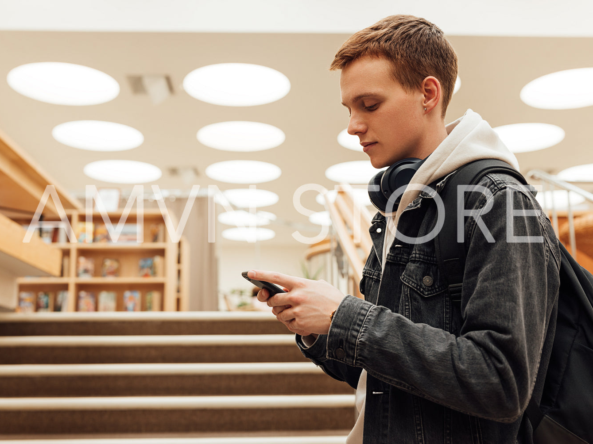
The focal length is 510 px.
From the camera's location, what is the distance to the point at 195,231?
8.27m

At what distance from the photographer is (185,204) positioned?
8.31 metres

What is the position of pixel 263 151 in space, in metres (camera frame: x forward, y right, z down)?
(8.10, -0.53, -1.13)

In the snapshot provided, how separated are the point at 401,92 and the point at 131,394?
2.46 m

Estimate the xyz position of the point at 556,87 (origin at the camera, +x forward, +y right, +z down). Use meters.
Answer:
(6.51, 3.32, -1.72)

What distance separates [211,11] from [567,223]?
3706 mm

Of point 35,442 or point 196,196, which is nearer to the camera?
point 35,442

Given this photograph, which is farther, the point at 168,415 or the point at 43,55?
the point at 43,55

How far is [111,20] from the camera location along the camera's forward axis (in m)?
4.75

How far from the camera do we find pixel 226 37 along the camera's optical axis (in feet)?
16.2

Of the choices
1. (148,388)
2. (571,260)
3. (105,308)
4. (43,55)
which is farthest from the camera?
(105,308)

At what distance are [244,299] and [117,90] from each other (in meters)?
8.47

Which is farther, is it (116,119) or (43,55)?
(116,119)

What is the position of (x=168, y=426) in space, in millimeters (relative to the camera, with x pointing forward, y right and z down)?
(2521, -639, 1017)

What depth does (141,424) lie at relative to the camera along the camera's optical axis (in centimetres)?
251

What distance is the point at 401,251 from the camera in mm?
802

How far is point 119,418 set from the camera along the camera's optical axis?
2.52 meters

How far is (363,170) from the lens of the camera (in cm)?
954

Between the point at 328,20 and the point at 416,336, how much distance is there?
4.68 metres

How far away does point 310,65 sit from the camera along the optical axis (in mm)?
5525

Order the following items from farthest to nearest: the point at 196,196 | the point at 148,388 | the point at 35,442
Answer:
1. the point at 196,196
2. the point at 148,388
3. the point at 35,442

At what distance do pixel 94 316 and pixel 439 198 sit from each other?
302cm

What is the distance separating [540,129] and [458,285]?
8097 millimetres
